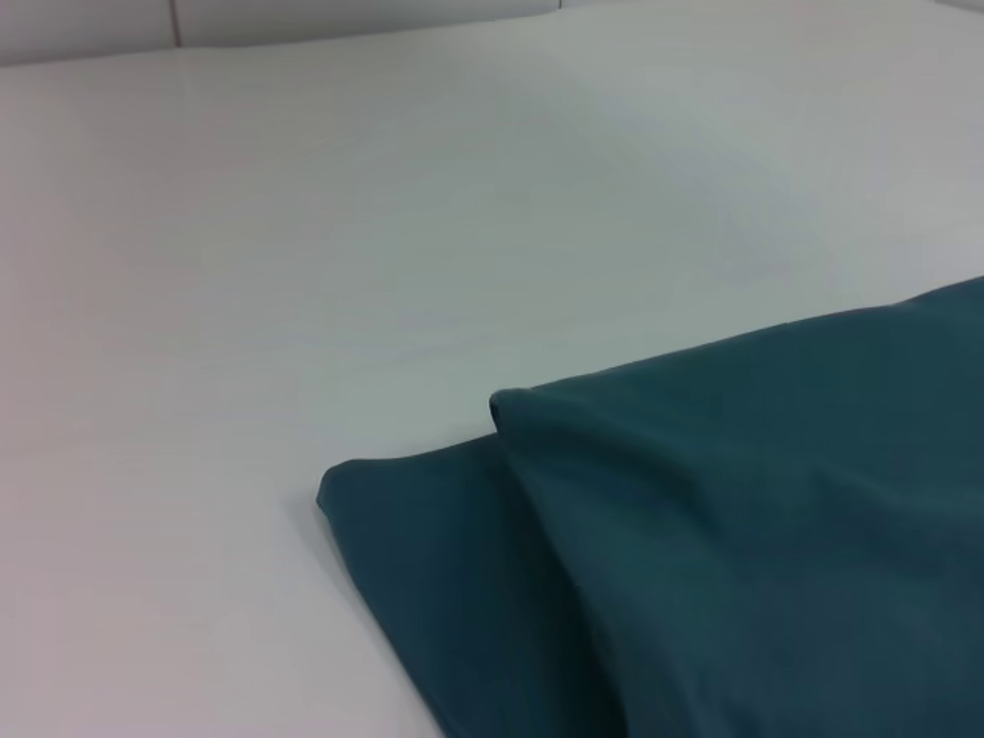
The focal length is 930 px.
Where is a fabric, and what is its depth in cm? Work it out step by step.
Location: (458, 577)
Edges: (393, 645), (556, 562)
Size in pixels = √((556 − 393)² + (645 − 562)²) = 183 px
Physical size ≈ 5.9 cm
Depth = focal length × physical size ÷ size in pixels = 930 × 5.9 ÷ 183 = 30.0 cm
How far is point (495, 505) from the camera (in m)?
0.325
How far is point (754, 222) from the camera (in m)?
0.539
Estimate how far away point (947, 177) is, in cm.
59.5
